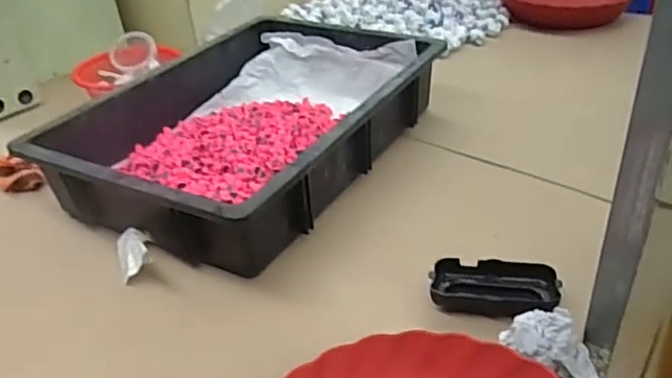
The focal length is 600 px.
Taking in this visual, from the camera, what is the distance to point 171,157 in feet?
2.44

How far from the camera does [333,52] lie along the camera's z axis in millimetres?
886

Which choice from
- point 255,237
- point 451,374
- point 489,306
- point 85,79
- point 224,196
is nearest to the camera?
point 451,374

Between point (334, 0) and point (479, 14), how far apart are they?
0.928 ft

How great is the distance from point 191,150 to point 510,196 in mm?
384

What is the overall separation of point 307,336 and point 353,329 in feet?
0.15

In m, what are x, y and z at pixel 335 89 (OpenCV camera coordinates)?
(0.002, -0.143, 0.896)

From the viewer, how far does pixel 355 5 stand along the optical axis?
116.5 cm

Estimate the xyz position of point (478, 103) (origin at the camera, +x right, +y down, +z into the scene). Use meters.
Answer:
(0.196, -0.114, 0.823)

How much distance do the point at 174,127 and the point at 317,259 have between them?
323 millimetres

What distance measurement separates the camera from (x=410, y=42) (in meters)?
0.83

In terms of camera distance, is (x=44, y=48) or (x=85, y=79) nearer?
(x=85, y=79)

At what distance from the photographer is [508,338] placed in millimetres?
447

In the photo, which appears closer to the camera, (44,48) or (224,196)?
(224,196)

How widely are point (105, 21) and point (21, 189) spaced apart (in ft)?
1.47

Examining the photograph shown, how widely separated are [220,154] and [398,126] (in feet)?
0.72

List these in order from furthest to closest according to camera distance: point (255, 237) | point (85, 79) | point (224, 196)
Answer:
1. point (85, 79)
2. point (224, 196)
3. point (255, 237)

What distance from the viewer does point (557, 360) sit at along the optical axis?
42.2 centimetres

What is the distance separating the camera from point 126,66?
34.28 inches

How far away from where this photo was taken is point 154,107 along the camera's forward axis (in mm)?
803

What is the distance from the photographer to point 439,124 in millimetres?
803

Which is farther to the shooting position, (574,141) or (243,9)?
(243,9)

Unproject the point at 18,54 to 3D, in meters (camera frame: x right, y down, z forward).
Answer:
(-0.462, -0.192, 0.938)
